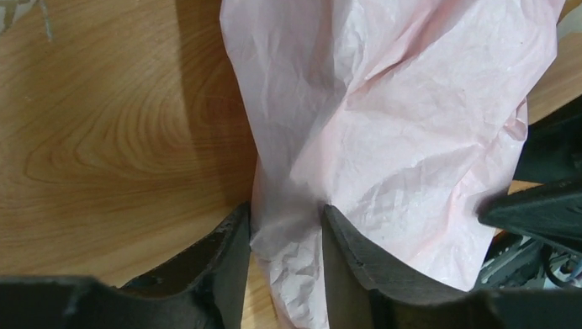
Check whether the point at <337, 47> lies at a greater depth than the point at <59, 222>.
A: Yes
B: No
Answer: B
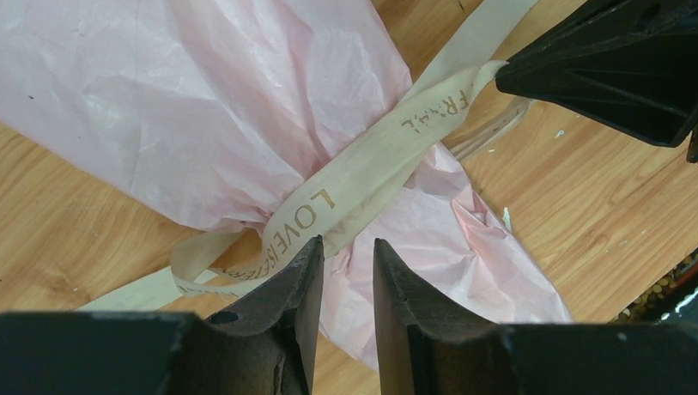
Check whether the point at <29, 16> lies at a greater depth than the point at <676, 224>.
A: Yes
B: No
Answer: B
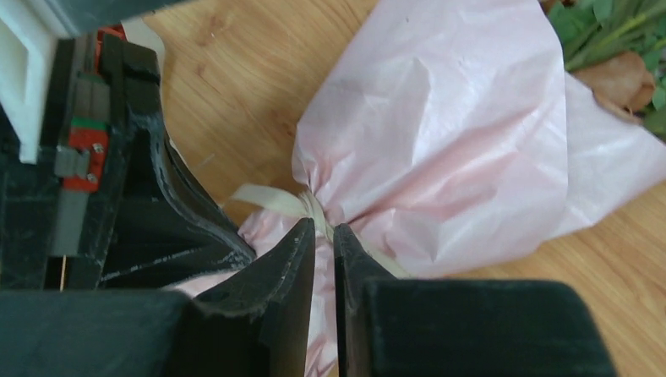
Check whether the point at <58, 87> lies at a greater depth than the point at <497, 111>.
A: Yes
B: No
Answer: B
